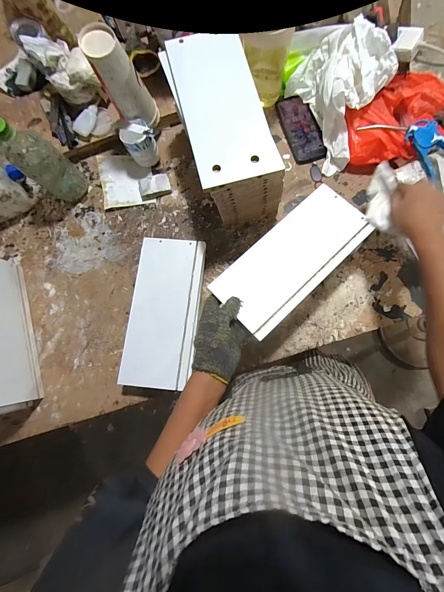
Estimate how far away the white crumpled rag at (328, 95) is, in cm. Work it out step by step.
Edges: (390, 40), (322, 171)
True span across the line of sight ≈ 33.2 cm
Apparent span = √((390 - 322)² + (171 - 40)²) = 148 px
Focal length ≈ 270 px
Depth = focal length × true span / apparent span = 270 × 33.2 / 148 = 60.6 cm
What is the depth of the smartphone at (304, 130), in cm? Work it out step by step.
Edges: (288, 97), (314, 162)
True span across the line of sight ≈ 16.9 cm
Apparent span = √((314 - 288)² + (162 - 97)²) = 70 px
Depth = focal length × true span / apparent span = 270 × 16.9 / 70 = 65.2 cm
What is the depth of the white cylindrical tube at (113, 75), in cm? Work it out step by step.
Edges: (90, 23), (152, 128)
True span across the line of sight ≈ 24.3 cm
Apparent span = √((152 - 90)² + (128 - 23)²) = 122 px
Depth = focal length × true span / apparent span = 270 × 24.3 / 122 = 53.8 cm
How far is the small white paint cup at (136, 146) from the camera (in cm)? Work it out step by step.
Edges: (126, 121), (155, 166)
True span across the line of sight ≈ 12.3 cm
Apparent span = √((155 - 126)² + (166 - 121)²) = 54 px
Depth = focal length × true span / apparent span = 270 × 12.3 / 54 = 61.5 cm
